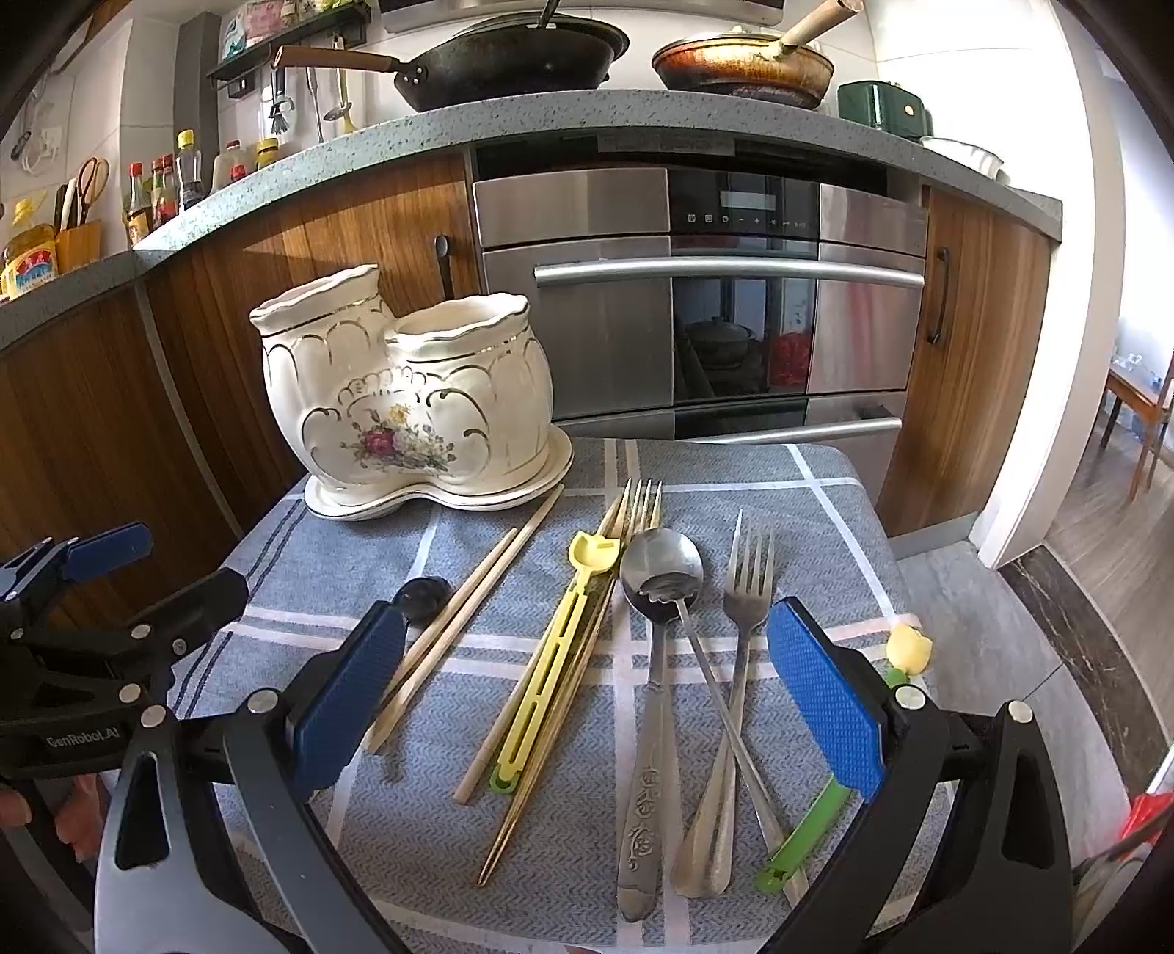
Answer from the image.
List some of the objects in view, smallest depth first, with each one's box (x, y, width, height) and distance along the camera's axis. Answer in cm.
1. metal spoon: [617, 544, 62, 378], 10.9 cm
2. wooden chopstick: [453, 481, 178, 323], 15.3 cm
3. wooden chopstick: [476, 481, 185, 405], 16.4 cm
4. wooden chopstick: [362, 484, 202, 270], 16.5 cm
5. wooden chopstick: [383, 528, 136, 174], 19.3 cm
6. white ceramic utensil holder: [250, 264, 303, 242], 21.1 cm
7. metal fork: [671, 511, 103, 386], 21.4 cm
8. metal spoon: [624, 528, 162, 325], 21.6 cm
9. yellow plastic utensil: [489, 531, 132, 261], 22.8 cm
10. stainless steel oven: [474, 167, 451, 328], 46.9 cm

